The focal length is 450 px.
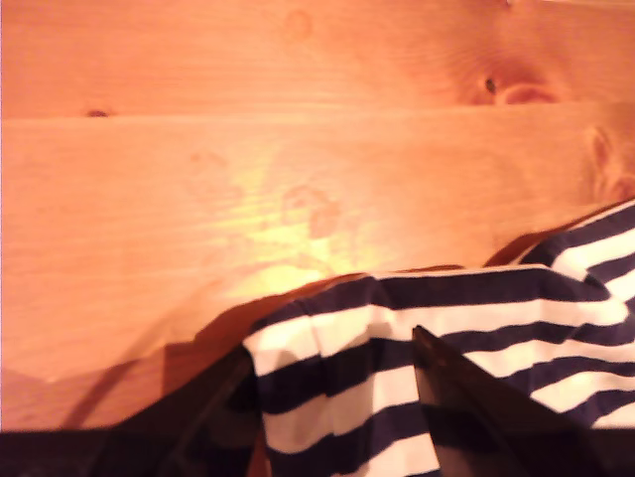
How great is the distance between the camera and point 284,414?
4.67 inches

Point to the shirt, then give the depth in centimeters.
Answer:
(476, 309), 15.2 centimeters

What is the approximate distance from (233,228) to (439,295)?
69 millimetres

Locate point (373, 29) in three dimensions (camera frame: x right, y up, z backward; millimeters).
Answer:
(16, 80, -166)

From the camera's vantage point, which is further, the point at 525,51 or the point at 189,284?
the point at 525,51

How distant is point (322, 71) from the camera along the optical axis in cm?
15.6

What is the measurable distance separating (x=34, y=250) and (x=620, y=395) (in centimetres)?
21.7

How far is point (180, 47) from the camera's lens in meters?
0.138

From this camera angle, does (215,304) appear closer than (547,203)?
Yes

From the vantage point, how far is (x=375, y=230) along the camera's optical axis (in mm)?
159

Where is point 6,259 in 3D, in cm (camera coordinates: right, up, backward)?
(-8.2, -0.3, -11.5)

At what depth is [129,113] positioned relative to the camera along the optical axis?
0.427ft

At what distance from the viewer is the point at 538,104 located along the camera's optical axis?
197 mm

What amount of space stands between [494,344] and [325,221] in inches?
2.87

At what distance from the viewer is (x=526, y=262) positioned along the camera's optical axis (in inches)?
6.94

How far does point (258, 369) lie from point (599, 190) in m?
0.181

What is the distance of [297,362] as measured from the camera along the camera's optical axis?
0.394ft
